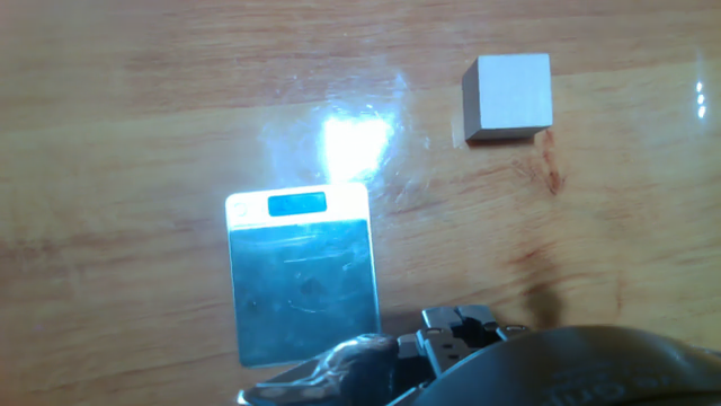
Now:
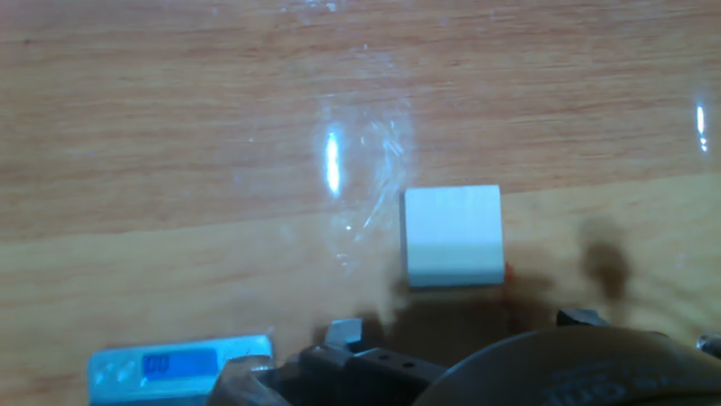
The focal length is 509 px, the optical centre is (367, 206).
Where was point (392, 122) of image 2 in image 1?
[457, 21]
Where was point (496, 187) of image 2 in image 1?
[546, 56]
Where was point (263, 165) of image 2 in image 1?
[354, 54]
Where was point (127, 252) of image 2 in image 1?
[249, 122]
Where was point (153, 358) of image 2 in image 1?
[275, 200]
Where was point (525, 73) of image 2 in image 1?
out of view
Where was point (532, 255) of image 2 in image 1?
[566, 124]
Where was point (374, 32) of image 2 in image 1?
out of view
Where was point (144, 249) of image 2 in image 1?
[262, 120]
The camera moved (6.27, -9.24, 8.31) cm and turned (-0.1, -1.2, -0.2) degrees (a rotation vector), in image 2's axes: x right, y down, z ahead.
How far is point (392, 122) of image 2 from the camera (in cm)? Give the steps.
In image 1: (457, 21)
Lens distortion: small
Corrected for the turn = (457, 21) rotated by (0.1, 1.2, 0.2) degrees = (469, 20)
Disparity in y = 20 - 122 = -102 px
Pixels from centre = 20 - 206 = -186 px
Depth = (focal length · move down - pixels from centre · move ahead) / disparity = (509 · (-9.24) - (-186) · 8.31) / (-102) = (-4703.16 - (-1545.66)) / (-102) = -3157.5 / (-102) = 31.0 cm
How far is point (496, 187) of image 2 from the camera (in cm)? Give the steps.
In image 1: (546, 56)
Lens distortion: small
Corrected for the turn = (546, 56) rotated by (0.1, 1.2, 0.2) degrees = (559, 55)
Disparity in y = 55 - 187 = -132 px
Pixels from centre = 55 - 206 = -151 px
Depth = (focal length · move down - pixels from centre · move ahead) / disparity = (509 · (-9.24) - (-151) · 8.31) / (-132) = (-4703.16 - (-1254.81)) / (-132) = -3448.35 / (-132) = 26.1 cm
